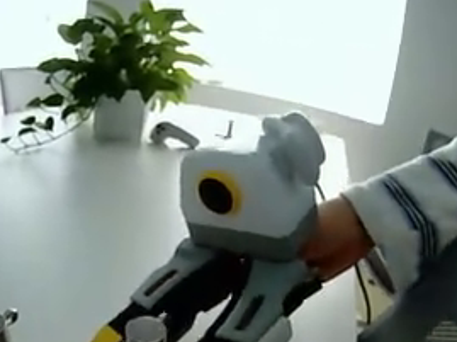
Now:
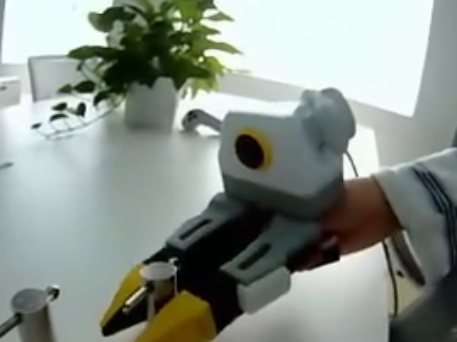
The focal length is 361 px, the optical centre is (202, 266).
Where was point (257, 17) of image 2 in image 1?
[227, 27]
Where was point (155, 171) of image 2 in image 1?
[123, 184]
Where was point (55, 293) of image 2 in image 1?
[13, 317]
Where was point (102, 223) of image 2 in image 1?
[69, 239]
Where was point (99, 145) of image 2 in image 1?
[68, 159]
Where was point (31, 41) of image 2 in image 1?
[4, 52]
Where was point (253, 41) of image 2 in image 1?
[223, 52]
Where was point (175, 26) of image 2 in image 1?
[144, 38]
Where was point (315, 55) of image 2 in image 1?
[285, 65]
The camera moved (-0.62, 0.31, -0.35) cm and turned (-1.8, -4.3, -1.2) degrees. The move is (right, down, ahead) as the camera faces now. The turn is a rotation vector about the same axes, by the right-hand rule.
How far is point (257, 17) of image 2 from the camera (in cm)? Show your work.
In image 1: (227, 27)
Lens distortion: too large to triangulate
Depth by eye ≈ 206.4 cm
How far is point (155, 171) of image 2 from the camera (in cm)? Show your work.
In image 1: (123, 184)
Lens distortion: small
Without the rotation = (123, 184) rotated by (1.8, 4.3, 1.2) degrees = (152, 172)
Disparity in x = 152 - 155 = -3 px, too small to triangulate
Depth by eye ≈ 54.5 cm
